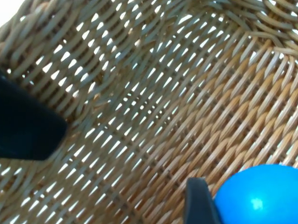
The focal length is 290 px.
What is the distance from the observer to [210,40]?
18.7 cm

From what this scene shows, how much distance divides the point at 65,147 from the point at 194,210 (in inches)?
3.99

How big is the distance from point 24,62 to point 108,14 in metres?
0.05

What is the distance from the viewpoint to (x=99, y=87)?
16.9 centimetres

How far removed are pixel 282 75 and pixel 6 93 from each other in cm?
15.3

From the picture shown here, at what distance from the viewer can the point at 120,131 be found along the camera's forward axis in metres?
0.17

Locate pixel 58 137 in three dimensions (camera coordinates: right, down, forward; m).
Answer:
(-0.046, 0.013, 0.147)

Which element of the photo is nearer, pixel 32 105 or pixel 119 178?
pixel 32 105

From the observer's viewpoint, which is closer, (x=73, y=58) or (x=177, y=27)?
(x=73, y=58)

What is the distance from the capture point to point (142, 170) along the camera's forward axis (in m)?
0.17

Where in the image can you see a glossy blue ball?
[260, 195]

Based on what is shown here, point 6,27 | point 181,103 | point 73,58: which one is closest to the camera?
point 6,27

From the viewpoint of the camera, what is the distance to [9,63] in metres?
0.13

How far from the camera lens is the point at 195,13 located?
7.34 inches

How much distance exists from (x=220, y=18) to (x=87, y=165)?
0.12 meters

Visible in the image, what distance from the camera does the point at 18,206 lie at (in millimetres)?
158

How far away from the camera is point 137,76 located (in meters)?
0.18

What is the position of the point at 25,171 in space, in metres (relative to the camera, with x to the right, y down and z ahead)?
(-0.067, 0.032, 0.158)
